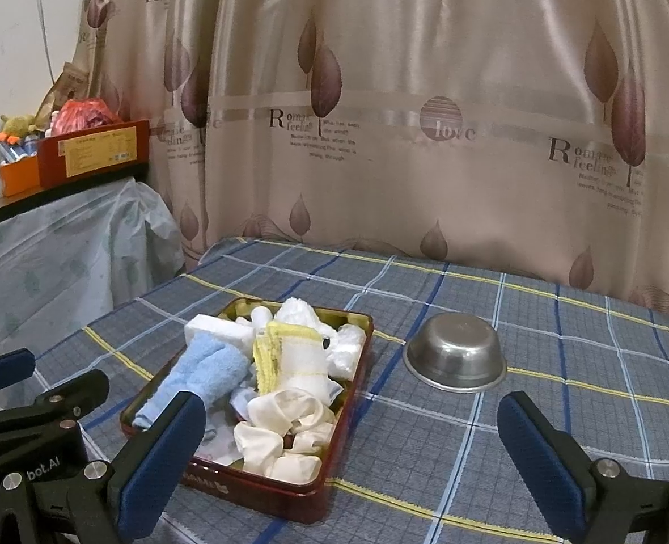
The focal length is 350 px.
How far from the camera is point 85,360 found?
35.9cm

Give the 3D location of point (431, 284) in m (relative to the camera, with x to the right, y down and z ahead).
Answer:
(0.160, 0.020, 0.566)

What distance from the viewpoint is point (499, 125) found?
0.490 m

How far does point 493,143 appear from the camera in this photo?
1.658 ft

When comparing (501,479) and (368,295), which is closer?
(501,479)

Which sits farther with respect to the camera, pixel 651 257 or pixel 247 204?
pixel 247 204

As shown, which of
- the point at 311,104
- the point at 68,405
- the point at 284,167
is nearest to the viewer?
the point at 68,405

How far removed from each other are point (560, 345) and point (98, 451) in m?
0.559

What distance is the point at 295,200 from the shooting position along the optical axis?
723mm

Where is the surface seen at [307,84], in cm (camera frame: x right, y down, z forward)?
(-5.7, -36.5, 61.1)

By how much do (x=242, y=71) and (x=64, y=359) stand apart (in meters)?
0.617

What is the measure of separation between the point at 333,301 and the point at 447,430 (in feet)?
0.907

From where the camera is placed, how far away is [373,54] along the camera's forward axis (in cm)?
51.1

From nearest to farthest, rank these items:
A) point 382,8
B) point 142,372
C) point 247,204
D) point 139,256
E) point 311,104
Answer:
point 142,372
point 382,8
point 311,104
point 247,204
point 139,256

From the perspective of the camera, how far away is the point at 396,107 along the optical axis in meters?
0.533

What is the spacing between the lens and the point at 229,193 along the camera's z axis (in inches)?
29.24

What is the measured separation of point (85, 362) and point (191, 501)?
0.261 m

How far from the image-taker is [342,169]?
0.627 metres

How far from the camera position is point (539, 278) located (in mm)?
550

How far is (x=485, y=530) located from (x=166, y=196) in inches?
40.96

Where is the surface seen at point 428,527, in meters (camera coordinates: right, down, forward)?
(0.065, 0.182, 0.195)

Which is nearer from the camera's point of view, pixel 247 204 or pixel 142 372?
pixel 142 372

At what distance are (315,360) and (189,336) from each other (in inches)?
5.05
